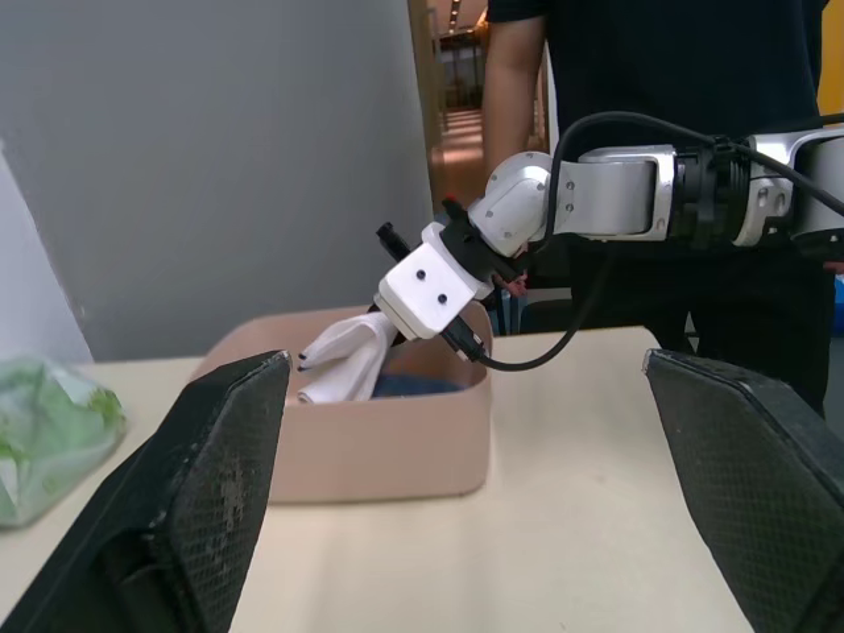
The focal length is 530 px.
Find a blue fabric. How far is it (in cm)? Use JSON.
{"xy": [391, 385], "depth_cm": 44.9}
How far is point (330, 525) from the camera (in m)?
0.384
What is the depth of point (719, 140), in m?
0.299
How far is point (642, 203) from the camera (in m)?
0.311
